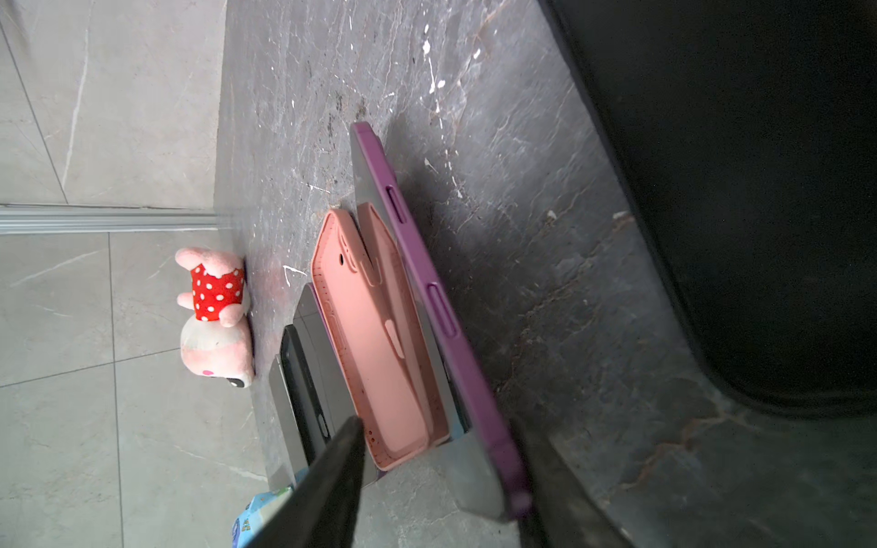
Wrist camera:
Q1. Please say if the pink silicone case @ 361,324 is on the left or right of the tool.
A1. left

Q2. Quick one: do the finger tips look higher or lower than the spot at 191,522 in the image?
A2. higher

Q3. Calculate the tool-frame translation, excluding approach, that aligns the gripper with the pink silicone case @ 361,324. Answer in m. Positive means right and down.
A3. [-0.051, 0.039]

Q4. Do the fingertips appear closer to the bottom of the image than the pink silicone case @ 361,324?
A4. yes

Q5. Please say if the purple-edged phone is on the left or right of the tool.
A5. right

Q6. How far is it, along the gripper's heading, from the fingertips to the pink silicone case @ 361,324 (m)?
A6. 0.103

